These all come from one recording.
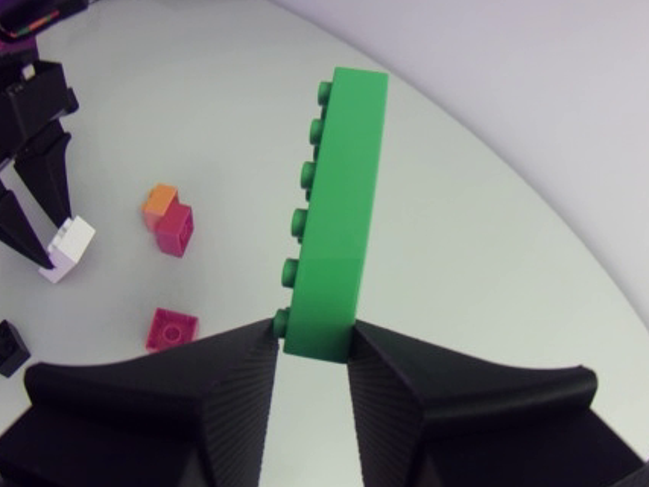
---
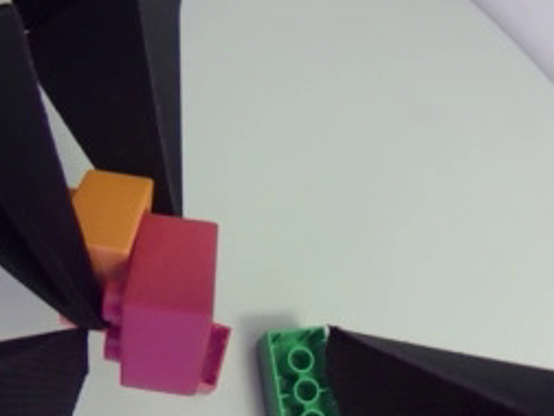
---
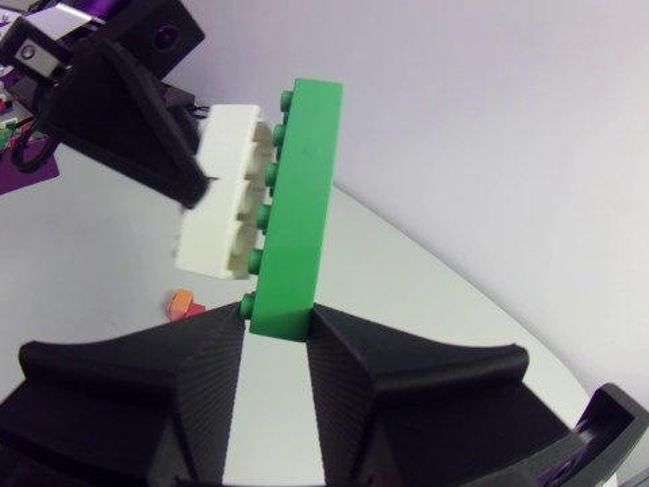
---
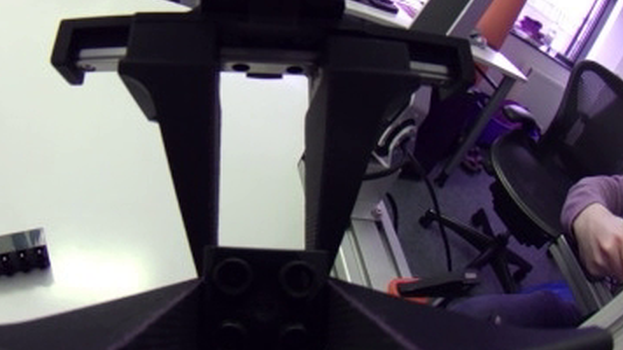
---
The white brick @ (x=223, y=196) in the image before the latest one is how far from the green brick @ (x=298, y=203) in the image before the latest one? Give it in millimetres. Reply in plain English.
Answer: The green brick @ (x=298, y=203) in the image before the latest one and the white brick @ (x=223, y=196) in the image before the latest one sit about 33 mm from each other.
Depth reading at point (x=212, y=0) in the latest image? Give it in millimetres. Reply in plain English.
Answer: The distance from the camera to point (x=212, y=0) in the latest image is 120 mm.
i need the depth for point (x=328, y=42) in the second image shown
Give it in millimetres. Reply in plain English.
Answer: Point (x=328, y=42) in the second image shown sits 410 mm from the camera.
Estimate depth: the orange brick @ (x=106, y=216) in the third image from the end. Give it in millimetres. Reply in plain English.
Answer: In camera coordinates, the orange brick @ (x=106, y=216) in the third image from the end has a depth of 116 mm.
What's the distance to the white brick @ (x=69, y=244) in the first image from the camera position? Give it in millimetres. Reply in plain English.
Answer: The white brick @ (x=69, y=244) in the first image has a depth from the camera of 191 mm.
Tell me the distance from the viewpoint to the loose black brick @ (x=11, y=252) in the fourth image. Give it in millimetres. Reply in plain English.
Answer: The distance between the lens and the loose black brick @ (x=11, y=252) in the fourth image is 247 mm.
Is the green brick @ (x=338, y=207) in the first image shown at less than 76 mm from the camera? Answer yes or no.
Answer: no
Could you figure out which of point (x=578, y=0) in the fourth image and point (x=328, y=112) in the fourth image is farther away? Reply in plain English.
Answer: For point (x=578, y=0) in the fourth image versus point (x=328, y=112) in the fourth image, the deeper object is point (x=578, y=0) in the fourth image.
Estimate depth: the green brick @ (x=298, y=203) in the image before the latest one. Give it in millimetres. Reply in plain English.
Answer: The scene depth at the green brick @ (x=298, y=203) in the image before the latest one is 120 mm.
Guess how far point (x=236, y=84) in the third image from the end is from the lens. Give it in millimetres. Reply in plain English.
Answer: The depth of point (x=236, y=84) in the third image from the end is 350 mm.
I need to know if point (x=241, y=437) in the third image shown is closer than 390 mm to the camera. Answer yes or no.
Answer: yes
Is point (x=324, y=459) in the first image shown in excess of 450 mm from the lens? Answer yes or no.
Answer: no
